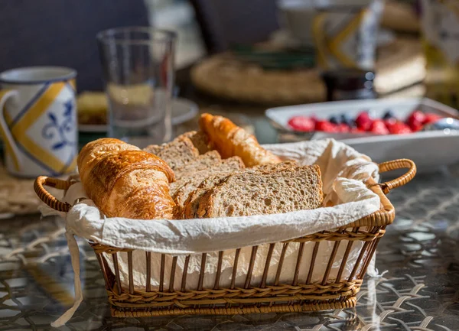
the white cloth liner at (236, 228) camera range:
30.4 in
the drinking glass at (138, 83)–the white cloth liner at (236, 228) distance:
17.9 in
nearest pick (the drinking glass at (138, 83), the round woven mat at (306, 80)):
the drinking glass
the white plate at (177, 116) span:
6.3 in
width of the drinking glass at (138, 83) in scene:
3.2 in
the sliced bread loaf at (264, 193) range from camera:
33.2 in
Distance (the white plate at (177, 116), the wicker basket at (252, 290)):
18.9 in
